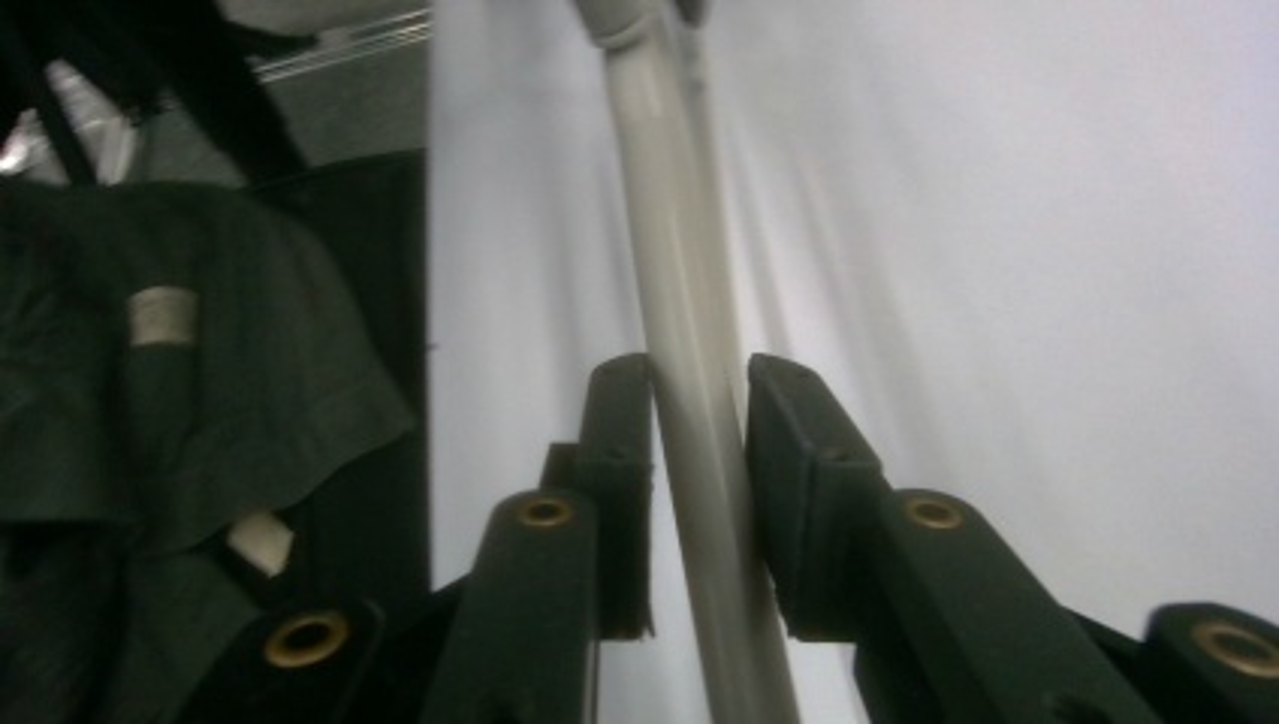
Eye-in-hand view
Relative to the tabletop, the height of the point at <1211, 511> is 0.0 cm.
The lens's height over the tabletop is 21.9 cm.
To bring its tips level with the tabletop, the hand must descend 11.2 cm.
